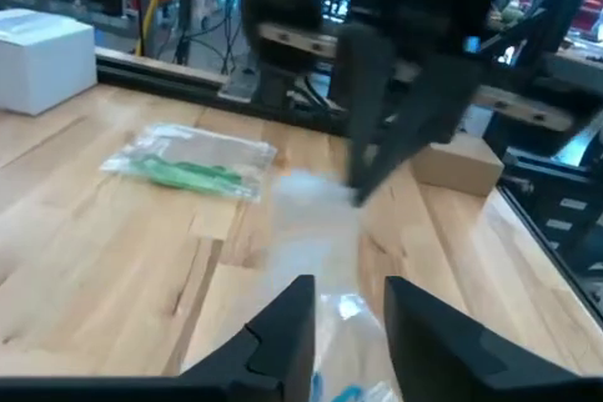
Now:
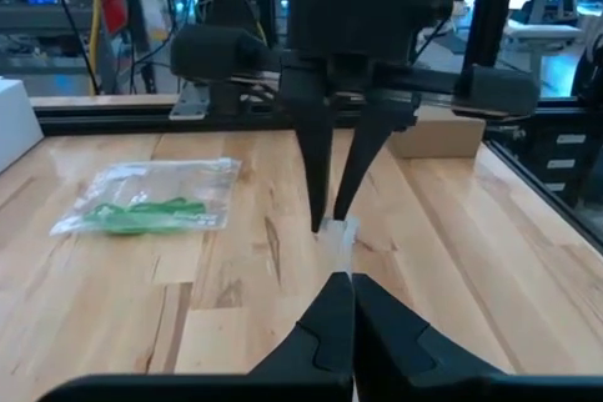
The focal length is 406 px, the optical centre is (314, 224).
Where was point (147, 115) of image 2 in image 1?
[197, 87]
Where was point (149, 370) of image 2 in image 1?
[178, 303]
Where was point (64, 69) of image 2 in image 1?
[100, 25]
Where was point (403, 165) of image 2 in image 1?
[422, 188]
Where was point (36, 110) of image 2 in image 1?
[98, 57]
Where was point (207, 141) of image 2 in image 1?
[248, 124]
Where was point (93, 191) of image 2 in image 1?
[141, 141]
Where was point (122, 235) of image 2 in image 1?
[164, 186]
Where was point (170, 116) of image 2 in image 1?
[218, 93]
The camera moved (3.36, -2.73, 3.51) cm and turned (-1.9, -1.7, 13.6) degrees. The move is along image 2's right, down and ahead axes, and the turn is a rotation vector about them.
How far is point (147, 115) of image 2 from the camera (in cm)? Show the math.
Match in image 1: (197, 87)
Lens distortion: small
Corrected for the turn = (197, 87) rotated by (1.9, 1.7, -13.6) degrees = (178, 103)
Parallax in x = 178 - 147 = 31 px
Pixels from centre = 178 - 314 = -136 px
Depth = (focal length * move right - pixels from centre * move ahead) / parallax = (406 * 3.36 - (-136) * 3.51) / 31 = (1364.16 - (-477.36)) / 31 = 1841.52 / 31 = 59.4 cm
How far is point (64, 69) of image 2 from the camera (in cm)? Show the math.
Match in image 1: (100, 25)
Lens distortion: small
Corrected for the turn = (100, 25) rotated by (1.9, 1.7, -13.6) degrees = (70, 66)
Parallax in x = 70 - 64 = 6 px, too small to triangulate
Depth: about 262.3 cm
